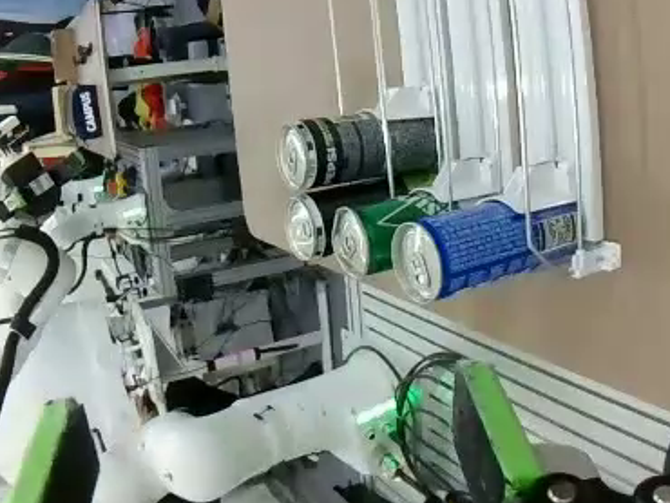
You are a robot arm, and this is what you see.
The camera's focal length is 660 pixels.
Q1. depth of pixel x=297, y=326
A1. 329.7 cm

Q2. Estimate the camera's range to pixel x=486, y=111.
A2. 51.1 cm

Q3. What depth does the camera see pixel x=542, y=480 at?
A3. 10.4 cm

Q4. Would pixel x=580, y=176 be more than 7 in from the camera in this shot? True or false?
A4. true

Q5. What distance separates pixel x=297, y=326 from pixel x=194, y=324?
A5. 60.9 cm

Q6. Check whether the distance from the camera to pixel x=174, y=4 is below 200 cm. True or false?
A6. false

